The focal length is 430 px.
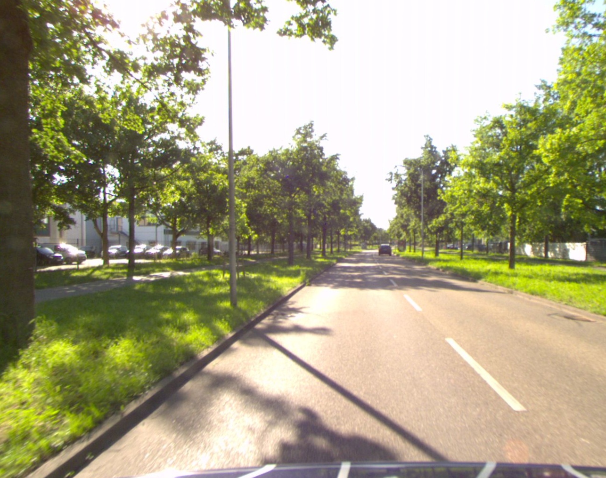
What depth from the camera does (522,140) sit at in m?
19.3

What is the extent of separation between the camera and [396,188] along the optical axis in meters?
43.1

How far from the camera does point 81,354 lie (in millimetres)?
6467

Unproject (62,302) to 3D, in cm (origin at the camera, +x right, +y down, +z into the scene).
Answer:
(-600, 164, 1160)

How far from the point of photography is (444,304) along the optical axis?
37.1 feet

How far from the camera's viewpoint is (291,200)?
85.2 ft

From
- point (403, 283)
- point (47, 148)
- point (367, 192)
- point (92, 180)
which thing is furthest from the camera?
point (367, 192)

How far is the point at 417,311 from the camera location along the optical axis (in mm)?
10022

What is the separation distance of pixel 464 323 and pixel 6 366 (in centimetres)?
751

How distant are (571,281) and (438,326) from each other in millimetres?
10583

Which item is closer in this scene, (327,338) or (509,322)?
(327,338)

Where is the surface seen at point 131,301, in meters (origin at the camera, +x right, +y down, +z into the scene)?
(-4.53, 1.70, 12.13)

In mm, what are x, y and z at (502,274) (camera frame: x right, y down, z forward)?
(9081, 1565, 18428)

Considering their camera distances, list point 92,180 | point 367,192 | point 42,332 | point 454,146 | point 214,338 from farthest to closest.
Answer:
point 367,192, point 454,146, point 92,180, point 214,338, point 42,332

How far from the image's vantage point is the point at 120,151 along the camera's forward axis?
21.2m

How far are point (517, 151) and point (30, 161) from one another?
21.6 meters

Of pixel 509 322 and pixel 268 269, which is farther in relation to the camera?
pixel 268 269

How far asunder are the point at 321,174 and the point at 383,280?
35.5 ft

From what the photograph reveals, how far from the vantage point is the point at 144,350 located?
251 inches

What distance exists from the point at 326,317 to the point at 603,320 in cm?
583

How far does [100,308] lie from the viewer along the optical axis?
10.8 m

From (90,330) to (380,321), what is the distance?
5.39 metres

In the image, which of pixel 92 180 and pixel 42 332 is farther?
pixel 92 180
